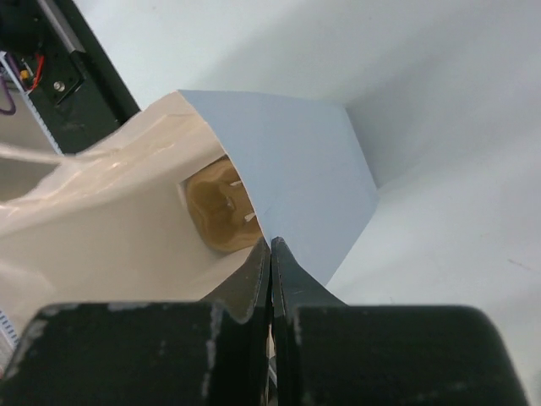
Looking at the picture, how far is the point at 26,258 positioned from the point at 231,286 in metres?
0.259

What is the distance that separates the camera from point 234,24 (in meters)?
0.399

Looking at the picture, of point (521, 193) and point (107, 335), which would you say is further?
point (521, 193)

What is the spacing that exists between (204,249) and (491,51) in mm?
366

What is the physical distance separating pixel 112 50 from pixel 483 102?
46.8 cm

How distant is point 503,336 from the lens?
1.235ft

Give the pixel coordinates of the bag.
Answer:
[286, 161]

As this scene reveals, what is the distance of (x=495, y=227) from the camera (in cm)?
35.6

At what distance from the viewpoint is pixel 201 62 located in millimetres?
421

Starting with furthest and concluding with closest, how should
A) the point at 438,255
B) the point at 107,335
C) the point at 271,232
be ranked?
the point at 438,255, the point at 271,232, the point at 107,335

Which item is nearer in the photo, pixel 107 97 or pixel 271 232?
pixel 271 232

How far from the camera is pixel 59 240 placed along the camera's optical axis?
0.913 ft

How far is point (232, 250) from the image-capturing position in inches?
15.28

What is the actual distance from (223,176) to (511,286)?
13.63 inches

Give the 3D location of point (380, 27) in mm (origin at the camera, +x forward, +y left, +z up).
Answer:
(352, -117, 183)

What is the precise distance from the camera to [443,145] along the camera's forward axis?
35.6cm

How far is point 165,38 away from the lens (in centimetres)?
43.0

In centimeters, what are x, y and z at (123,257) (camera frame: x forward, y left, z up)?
(31.6, 14.2, -5.6)
